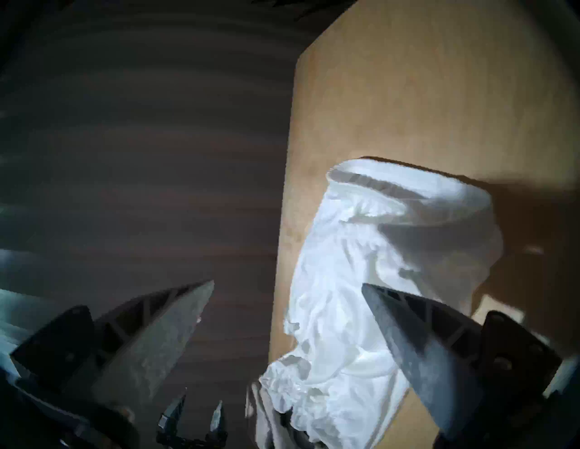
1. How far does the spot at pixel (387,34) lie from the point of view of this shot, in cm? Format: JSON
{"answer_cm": 16.9}
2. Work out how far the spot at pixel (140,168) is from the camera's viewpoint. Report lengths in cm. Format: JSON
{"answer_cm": 78.0}
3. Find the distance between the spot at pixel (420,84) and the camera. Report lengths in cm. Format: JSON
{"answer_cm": 14.4}
